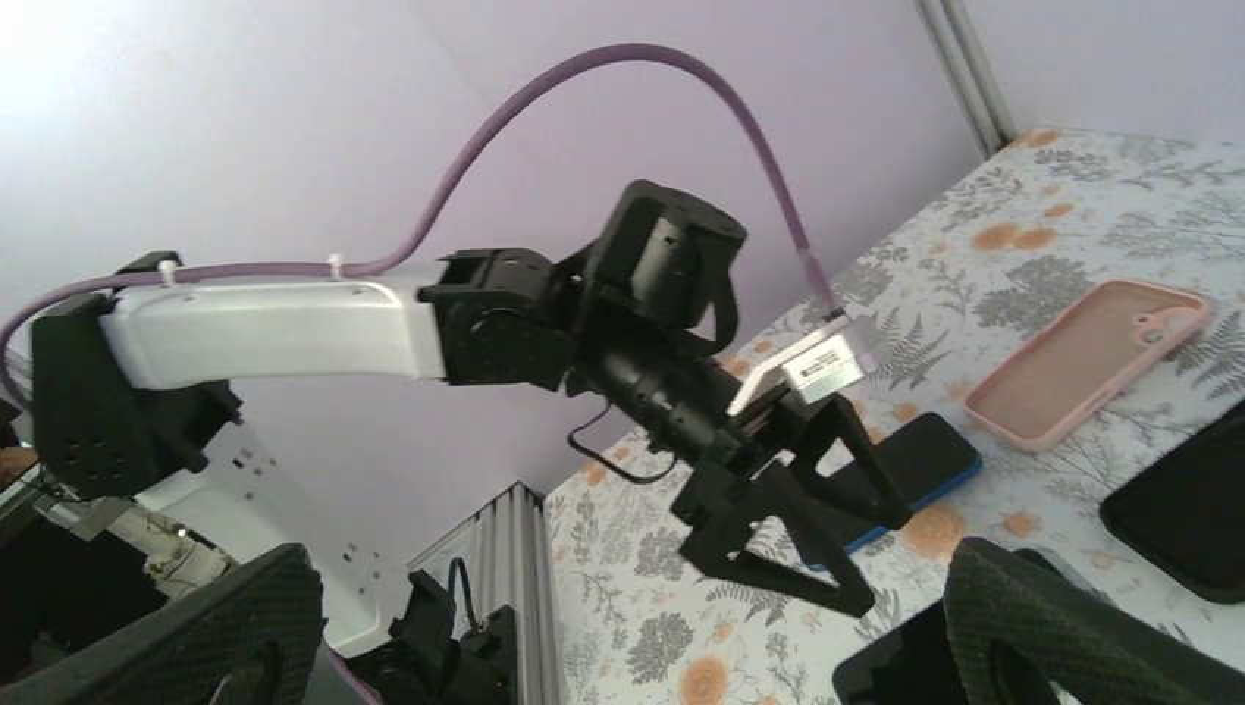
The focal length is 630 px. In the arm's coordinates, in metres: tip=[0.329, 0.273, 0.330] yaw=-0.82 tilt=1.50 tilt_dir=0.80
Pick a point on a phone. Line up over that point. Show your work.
Phone: pixel (1173, 513)
Spot straight below the gripper: below the image
Error right in the image ≈ 0.143 m
Error up in the image ≈ 0.192 m
Image right, in the arm's axes = (cos(yaw), sin(yaw)) = (cos(-0.82), sin(-0.82)) = (0.682, -0.731)
Image up, in the arm's axes = (-sin(yaw), cos(yaw)) = (0.731, 0.682)
Move = error right × image right + error up × image up = 0.143 × (0.682, -0.731) + 0.192 × (0.731, 0.682) = (0.238, 0.026) m
New position = tip + move = (0.329, 0.273) + (0.238, 0.026) = (0.567, 0.299) m
Length of the move = √(0.238² + 0.026²) = 0.239 m
Lined up before moving (within 0.02 m)? 0.239 ≥ 0.02, so no
